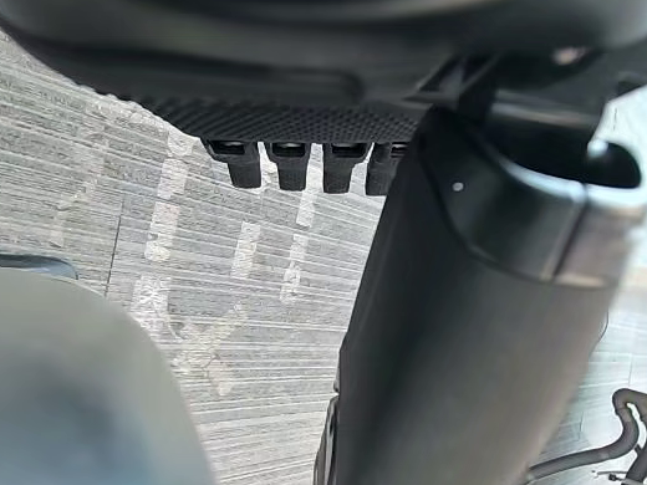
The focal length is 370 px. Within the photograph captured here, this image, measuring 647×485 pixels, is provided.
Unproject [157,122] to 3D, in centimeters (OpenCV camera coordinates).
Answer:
(-26.3, -19.1, 58.7)

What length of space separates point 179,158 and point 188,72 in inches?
24.44

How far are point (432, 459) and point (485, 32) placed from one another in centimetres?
5.6

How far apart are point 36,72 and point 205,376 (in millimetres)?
532

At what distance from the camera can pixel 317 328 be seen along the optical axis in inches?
32.32

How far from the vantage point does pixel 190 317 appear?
0.648m

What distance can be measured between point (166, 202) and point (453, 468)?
2.061 ft

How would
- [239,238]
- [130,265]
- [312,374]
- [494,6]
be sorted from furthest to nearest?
[312,374] → [239,238] → [130,265] → [494,6]

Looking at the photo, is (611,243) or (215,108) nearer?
(611,243)

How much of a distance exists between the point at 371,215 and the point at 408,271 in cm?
85.7

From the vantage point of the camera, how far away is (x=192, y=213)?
0.638 meters

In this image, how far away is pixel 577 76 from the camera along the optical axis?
44mm

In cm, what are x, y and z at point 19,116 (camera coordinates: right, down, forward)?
(-39.7, -16.5, 47.8)

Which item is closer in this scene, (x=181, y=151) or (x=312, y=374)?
(x=181, y=151)

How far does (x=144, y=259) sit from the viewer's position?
1.946 feet

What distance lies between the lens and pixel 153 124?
583mm

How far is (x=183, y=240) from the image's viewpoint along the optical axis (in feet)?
2.072

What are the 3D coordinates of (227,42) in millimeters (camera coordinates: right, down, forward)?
(-11, -23, 44)

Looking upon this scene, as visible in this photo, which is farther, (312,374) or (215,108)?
(312,374)

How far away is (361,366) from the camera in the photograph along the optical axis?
0.059 meters

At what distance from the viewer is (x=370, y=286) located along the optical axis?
2.38 inches

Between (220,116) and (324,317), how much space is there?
0.778 meters

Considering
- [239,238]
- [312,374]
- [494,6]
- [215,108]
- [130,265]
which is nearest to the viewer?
[494,6]
